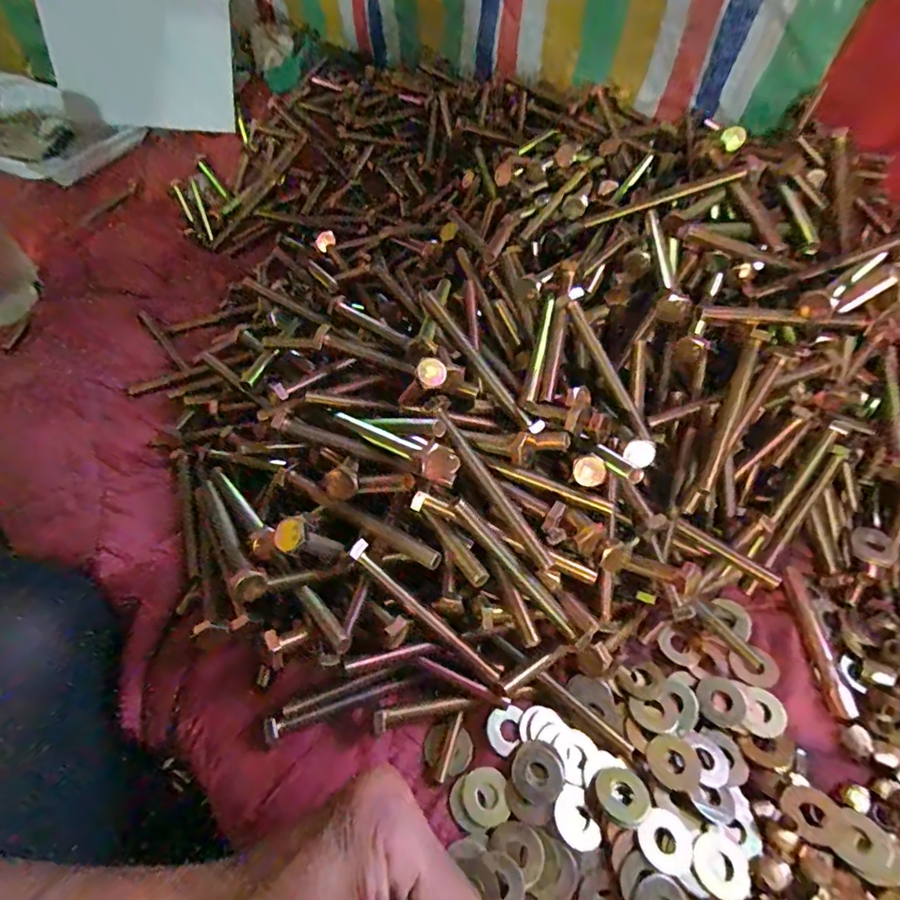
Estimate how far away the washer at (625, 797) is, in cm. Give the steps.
Edges: (625, 767), (625, 826)
True span ≈ 2.9 cm
Span in the image = 826 − 767 = 59 px
Focal length ≈ 520 px
Depth = focal length × true span / span in the image = 520 × 2.9 / 59 = 25.6 cm
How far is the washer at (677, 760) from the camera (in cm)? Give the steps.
Edges: (674, 735), (674, 791)
True span ≈ 2.8 cm
Span in the image = 791 − 735 = 56 px
Depth = focal length × true span / span in the image = 520 × 2.8 / 56 = 26.0 cm
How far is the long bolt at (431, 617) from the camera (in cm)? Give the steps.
Edges: (352, 545), (496, 686)
True span ≈ 10.2 cm
Span in the image = √((496 − 352)² + (686 − 545)²) = 202 px
Depth = focal length × true span / span in the image = 520 × 10.2 / 202 = 26.3 cm
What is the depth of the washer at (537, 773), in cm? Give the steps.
Edges: (537, 740), (537, 806)
True span ≈ 3.3 cm
Span in the image = 806 − 740 = 66 px
Depth = focal length × true span / span in the image = 520 × 3.3 / 66 = 26.0 cm
